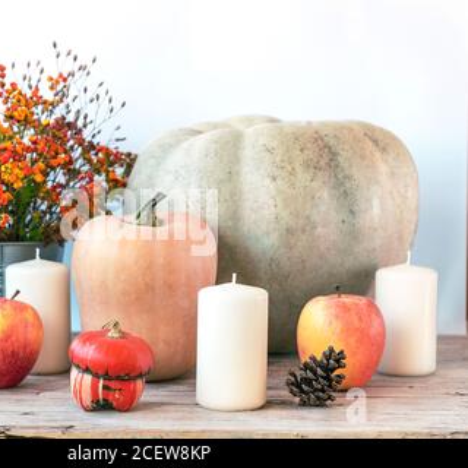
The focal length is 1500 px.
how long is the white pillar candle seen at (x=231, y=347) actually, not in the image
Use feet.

0.4 ft

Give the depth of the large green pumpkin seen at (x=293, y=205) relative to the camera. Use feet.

4.8 ft

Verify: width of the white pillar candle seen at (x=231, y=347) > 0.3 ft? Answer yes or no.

no

